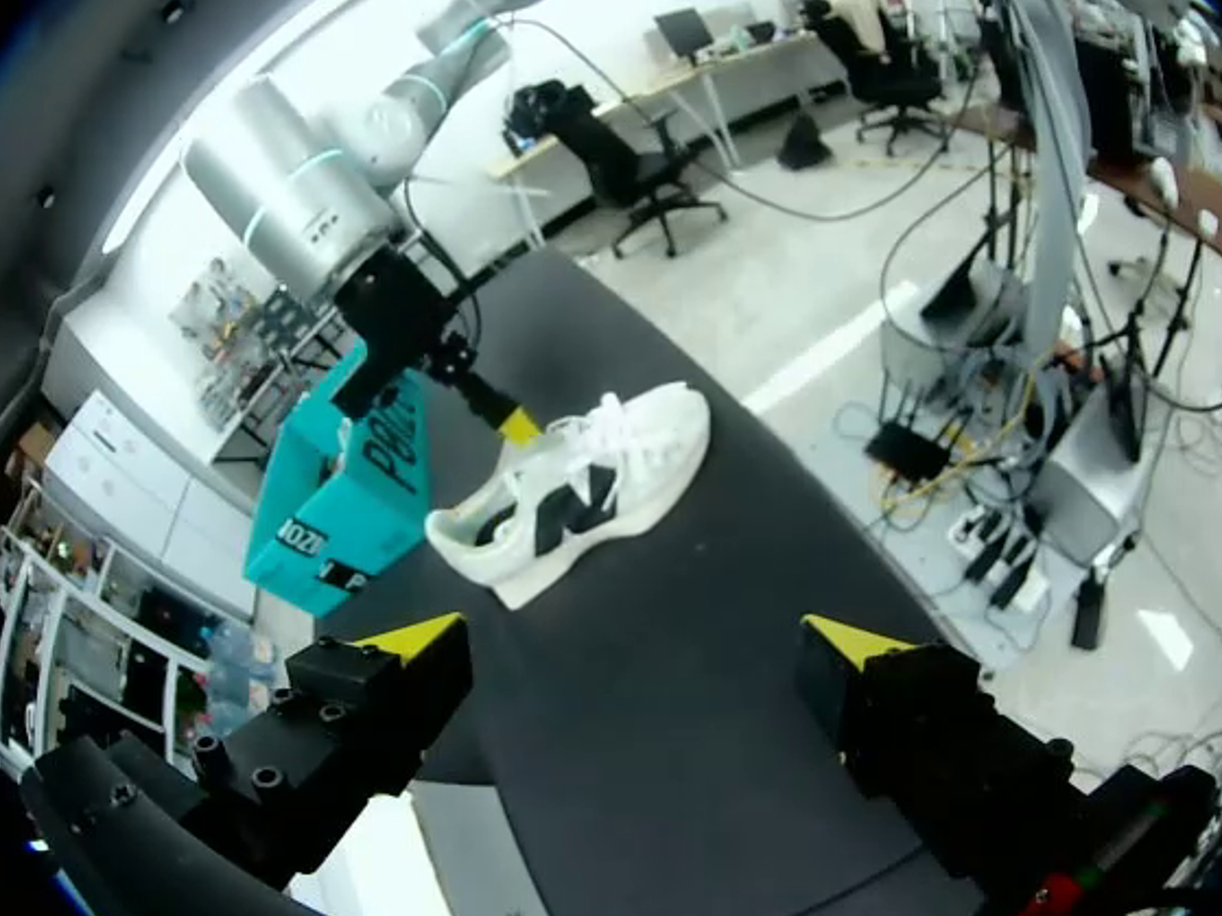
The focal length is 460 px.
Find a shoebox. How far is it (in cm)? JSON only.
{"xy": [344, 495], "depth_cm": 47.3}
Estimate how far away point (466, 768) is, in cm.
34.6
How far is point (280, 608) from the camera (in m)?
2.113
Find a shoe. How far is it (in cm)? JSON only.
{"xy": [613, 468], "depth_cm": 39.7}
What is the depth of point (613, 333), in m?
0.650
